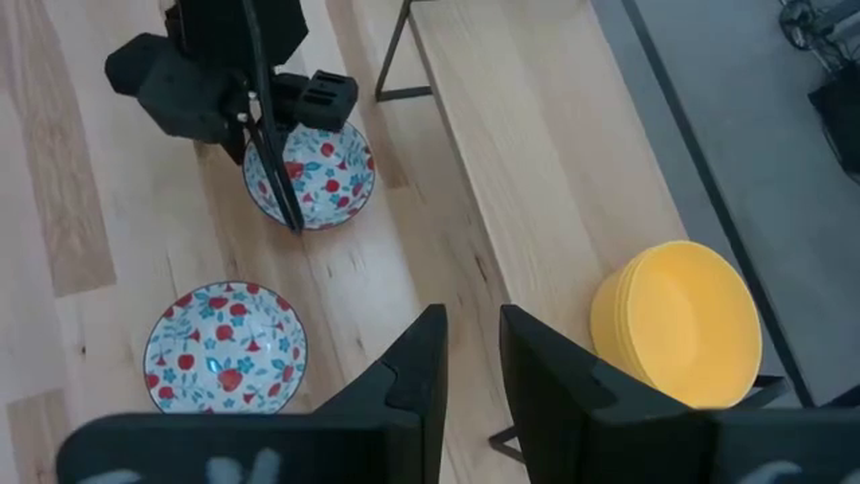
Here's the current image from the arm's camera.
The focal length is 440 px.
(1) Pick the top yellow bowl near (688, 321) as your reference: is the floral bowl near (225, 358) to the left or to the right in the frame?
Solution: Left
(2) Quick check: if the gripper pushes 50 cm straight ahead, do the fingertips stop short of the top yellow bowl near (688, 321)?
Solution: Nope
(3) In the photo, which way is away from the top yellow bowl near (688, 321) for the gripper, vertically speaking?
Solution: Up
